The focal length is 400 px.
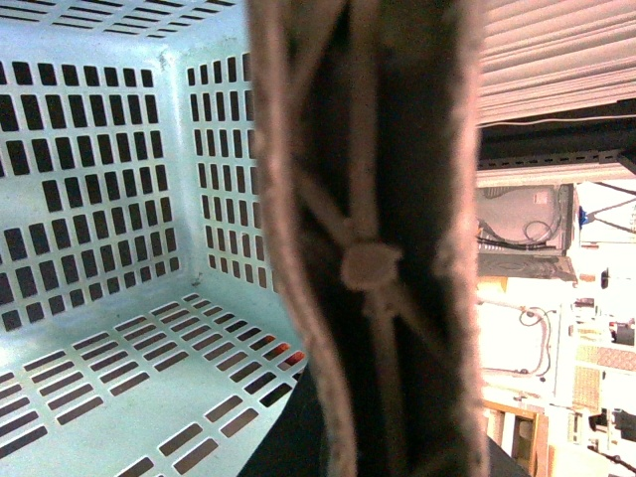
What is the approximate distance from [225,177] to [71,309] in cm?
14.9

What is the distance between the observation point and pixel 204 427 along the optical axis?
0.752 feet

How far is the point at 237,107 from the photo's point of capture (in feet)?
0.917

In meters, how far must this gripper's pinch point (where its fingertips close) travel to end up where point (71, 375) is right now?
0.245

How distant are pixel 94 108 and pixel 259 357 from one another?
0.683 ft

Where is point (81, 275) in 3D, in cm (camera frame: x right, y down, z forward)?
(-17.4, 2.4, 29.1)

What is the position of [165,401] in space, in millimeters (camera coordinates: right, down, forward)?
(-95, 99, 245)

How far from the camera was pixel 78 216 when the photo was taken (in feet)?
0.917

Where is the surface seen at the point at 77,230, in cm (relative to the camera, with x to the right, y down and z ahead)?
(-17.2, -1.0, 28.1)

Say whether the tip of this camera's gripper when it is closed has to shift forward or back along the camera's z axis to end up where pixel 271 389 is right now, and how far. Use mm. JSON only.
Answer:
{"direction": "forward", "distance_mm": 151}

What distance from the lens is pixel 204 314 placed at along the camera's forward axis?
1.069ft

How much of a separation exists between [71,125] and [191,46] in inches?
3.99

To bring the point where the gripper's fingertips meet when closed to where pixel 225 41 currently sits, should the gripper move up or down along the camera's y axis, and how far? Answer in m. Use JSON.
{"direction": "up", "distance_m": 0.162}

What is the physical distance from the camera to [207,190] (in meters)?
0.320

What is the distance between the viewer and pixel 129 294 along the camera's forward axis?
12.56 inches

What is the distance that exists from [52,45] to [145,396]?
228 millimetres

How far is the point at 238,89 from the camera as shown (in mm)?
275

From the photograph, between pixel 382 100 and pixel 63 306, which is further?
pixel 63 306

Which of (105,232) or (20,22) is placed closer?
(20,22)

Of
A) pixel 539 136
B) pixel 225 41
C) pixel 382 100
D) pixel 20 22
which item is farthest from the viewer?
pixel 539 136

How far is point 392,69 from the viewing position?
6.4 centimetres

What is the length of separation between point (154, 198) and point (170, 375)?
14.1 centimetres

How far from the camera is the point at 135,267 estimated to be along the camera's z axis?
12.61 inches

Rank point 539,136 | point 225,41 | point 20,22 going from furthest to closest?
point 539,136 → point 225,41 → point 20,22

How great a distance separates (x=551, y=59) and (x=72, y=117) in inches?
24.43

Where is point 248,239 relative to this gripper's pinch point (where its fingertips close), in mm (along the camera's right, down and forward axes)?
(-62, -24, 203)

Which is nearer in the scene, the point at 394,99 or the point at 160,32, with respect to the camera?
the point at 394,99
